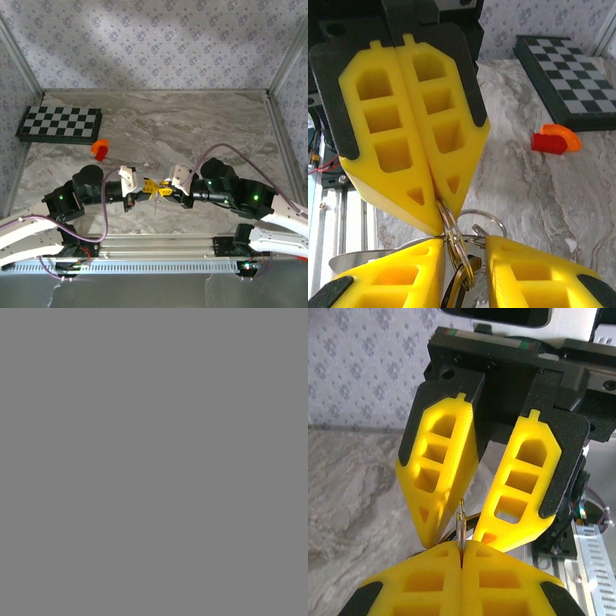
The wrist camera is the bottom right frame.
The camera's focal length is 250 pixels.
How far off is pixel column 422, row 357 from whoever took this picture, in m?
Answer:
About 0.669 meters from the camera.
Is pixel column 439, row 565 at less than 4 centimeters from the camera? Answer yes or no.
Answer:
no
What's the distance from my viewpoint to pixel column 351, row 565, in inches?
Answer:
It's about 15.9 inches away.
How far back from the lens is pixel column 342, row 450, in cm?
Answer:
About 67.5 centimeters from the camera.
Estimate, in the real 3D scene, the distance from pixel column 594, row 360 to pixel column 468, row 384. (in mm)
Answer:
About 54 millimeters.
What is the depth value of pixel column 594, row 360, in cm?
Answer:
It's 10.7 centimeters away.
